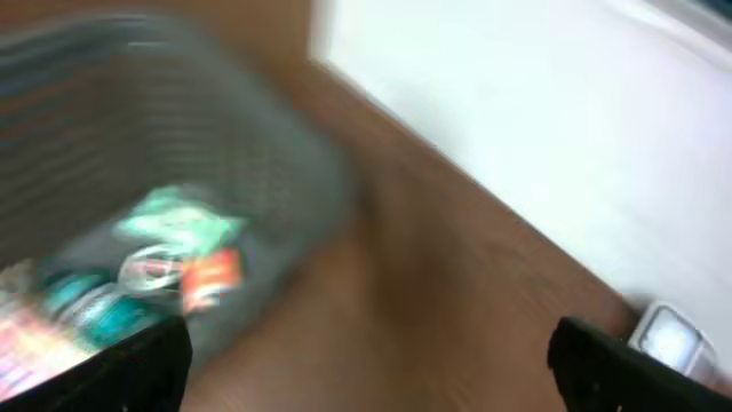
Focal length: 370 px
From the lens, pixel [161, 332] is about 9 centimeters away.
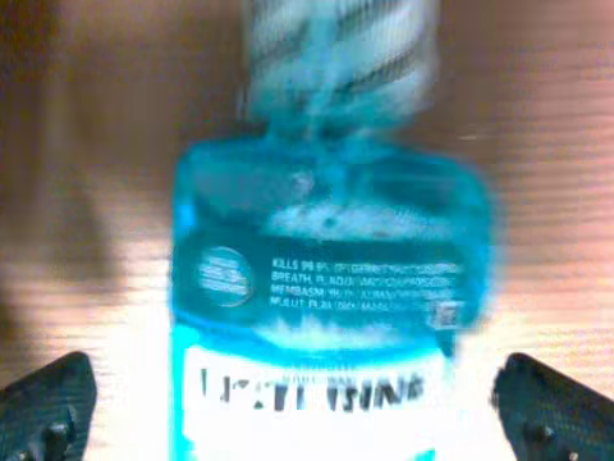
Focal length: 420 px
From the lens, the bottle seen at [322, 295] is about 9 centimeters away.
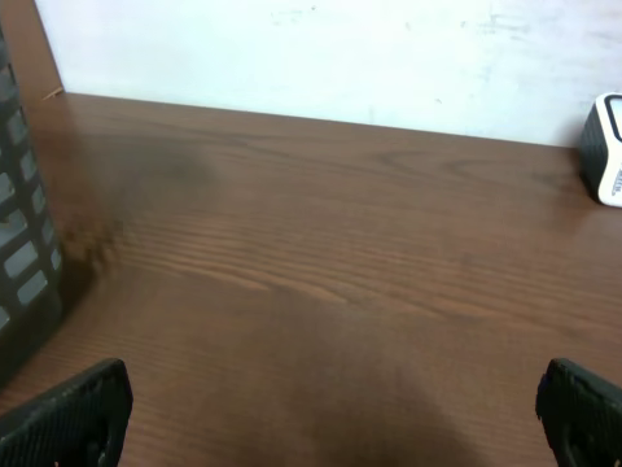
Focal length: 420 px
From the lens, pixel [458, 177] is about 48 centimeters away.
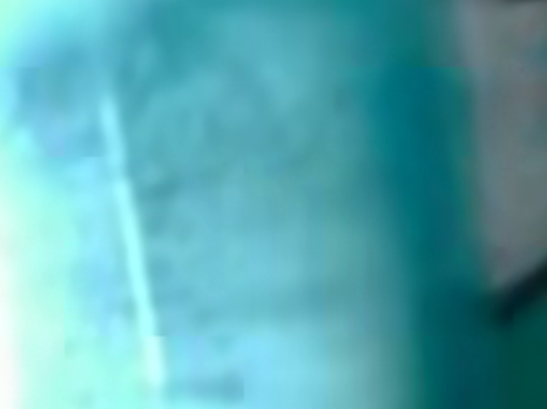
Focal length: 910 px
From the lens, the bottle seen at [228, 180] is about 6 centimeters away.
